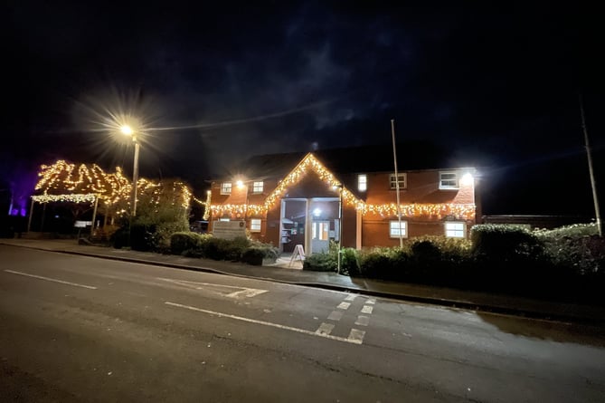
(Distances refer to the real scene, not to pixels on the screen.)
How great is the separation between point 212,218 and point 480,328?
804 inches

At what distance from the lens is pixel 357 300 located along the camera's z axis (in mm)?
8180

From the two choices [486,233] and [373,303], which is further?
[486,233]

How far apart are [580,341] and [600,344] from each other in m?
0.35

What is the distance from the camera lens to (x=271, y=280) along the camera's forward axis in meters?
10.3

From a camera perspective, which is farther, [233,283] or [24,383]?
[233,283]

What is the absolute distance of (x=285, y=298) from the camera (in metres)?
7.80

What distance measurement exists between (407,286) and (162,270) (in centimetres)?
1007

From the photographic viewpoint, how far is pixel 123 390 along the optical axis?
3.15 meters

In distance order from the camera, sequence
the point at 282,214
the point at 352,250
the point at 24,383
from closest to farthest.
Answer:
1. the point at 24,383
2. the point at 352,250
3. the point at 282,214

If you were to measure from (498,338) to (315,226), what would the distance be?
534 inches

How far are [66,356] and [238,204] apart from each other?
18174 mm

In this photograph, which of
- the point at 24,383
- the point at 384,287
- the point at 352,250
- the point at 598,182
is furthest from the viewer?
the point at 598,182

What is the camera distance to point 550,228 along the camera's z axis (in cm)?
1956

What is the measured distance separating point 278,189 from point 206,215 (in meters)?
10.0

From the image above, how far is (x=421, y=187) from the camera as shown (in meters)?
18.2

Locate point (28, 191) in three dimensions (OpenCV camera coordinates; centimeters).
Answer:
(-3343, -121, 3244)

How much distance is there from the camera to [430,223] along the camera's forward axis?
1764 centimetres

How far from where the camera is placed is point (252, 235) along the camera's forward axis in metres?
20.2

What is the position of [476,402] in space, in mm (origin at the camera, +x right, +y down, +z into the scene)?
(2129, 2461, 3260)

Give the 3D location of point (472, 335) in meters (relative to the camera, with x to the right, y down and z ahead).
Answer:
(3.58, 2.82, 5.60)

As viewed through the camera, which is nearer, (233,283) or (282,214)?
(233,283)

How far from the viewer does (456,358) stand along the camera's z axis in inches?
176
